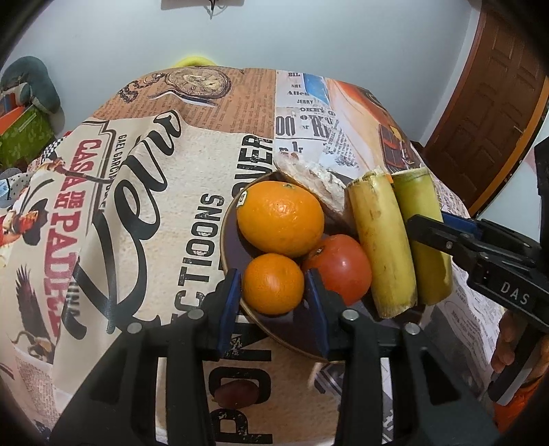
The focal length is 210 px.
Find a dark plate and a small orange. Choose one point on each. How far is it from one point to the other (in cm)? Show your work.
Dark plate: at (290, 329), depth ≈ 11.7 cm
Small orange: at (273, 282), depth ≈ 11.4 cm
Offset across the image ≈ 3.4 cm
Depth offset = 11.7 − 11.4 = 0.3 cm
Total distance = √(offset across the image² + depth offset²) = √(3.4² + 0.3²) = 3.4 cm
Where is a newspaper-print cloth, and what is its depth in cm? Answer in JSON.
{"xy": [111, 231], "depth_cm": 13.6}
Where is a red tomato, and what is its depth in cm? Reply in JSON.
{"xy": [342, 263], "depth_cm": 12.3}
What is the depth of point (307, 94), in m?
0.366
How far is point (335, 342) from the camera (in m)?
0.066
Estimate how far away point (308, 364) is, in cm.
12.1
